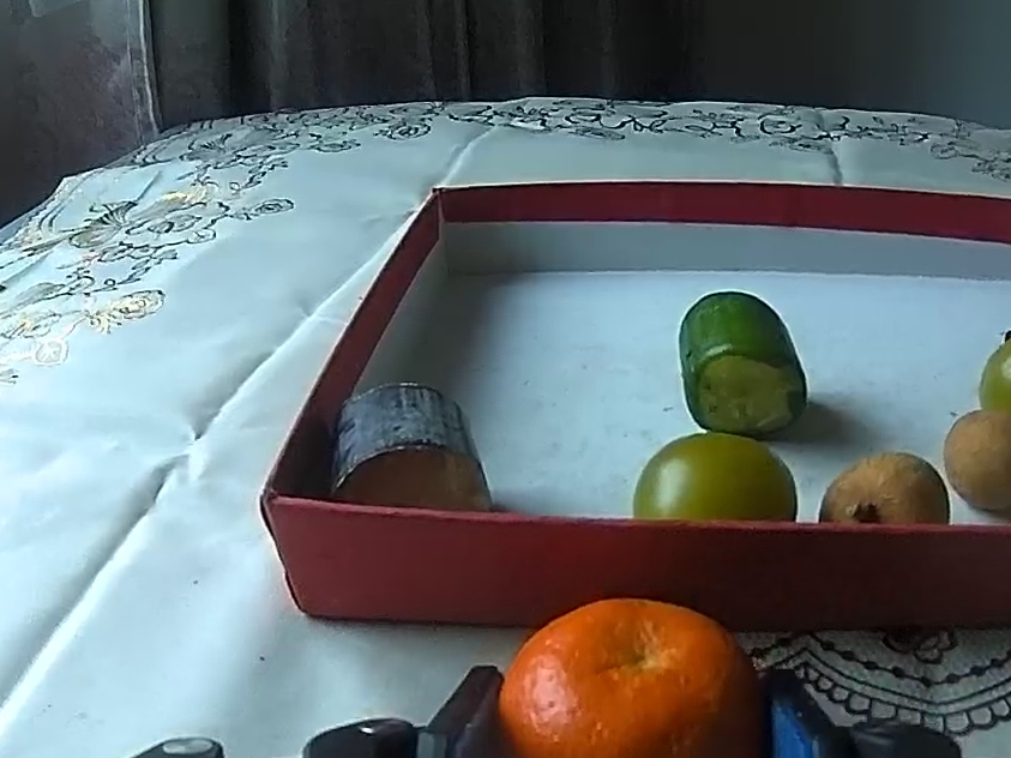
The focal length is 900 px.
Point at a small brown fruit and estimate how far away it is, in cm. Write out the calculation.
Pixel: (897, 486)
Opposite edges: (828, 488), (945, 488)
Size in pixels = 945 - 828 = 117 px
Real size ≈ 2.7 cm
Distance = focal length × real size / size in pixels = 900 × 2.7 / 117 = 20.8 cm
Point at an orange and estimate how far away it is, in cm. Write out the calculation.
Pixel: (631, 703)
Opposite edges: (507, 750), (759, 696)
Size in pixels = √((759 - 507)² + (750 - 696)²) = 258 px
Real size ≈ 3.9 cm
Distance = focal length × real size / size in pixels = 900 × 3.9 / 258 = 13.6 cm
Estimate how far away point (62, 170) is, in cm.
63.0
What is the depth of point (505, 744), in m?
0.131
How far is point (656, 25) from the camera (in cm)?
119.7
